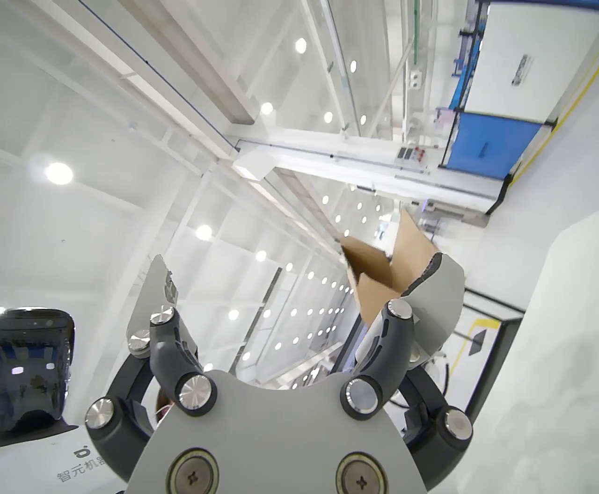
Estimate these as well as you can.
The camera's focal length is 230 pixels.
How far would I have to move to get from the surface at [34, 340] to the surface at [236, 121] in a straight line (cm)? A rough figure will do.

about 361 centimetres

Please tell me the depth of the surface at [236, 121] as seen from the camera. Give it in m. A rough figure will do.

about 3.41 metres

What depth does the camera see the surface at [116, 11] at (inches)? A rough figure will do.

about 79 inches

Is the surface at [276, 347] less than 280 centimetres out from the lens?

no

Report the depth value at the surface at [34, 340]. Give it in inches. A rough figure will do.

about 15 inches

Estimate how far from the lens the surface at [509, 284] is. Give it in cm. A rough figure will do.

about 209 centimetres

